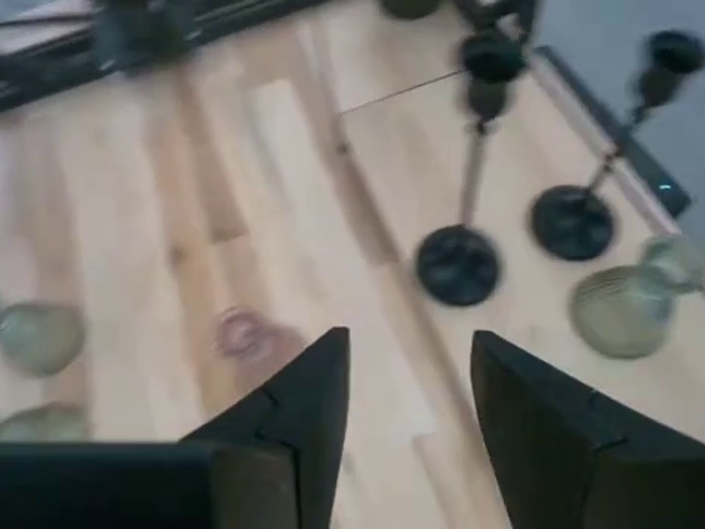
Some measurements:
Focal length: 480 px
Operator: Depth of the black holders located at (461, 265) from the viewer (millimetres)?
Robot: roughly 369 mm
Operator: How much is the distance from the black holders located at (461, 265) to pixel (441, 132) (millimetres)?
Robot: roughly 144 mm
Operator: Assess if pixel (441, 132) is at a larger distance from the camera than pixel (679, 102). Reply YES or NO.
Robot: NO
